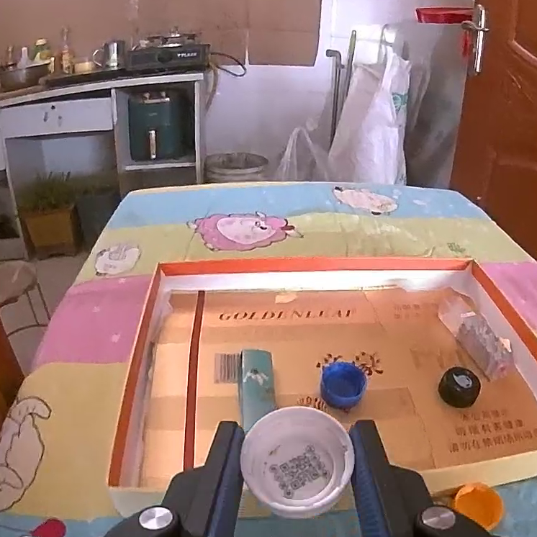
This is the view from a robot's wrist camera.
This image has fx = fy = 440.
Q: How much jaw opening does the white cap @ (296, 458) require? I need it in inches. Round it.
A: 1 in.
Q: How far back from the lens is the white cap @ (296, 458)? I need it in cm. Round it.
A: 11 cm.
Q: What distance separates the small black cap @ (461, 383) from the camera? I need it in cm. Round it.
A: 29 cm.
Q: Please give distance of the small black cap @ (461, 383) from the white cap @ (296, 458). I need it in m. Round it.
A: 0.21 m.
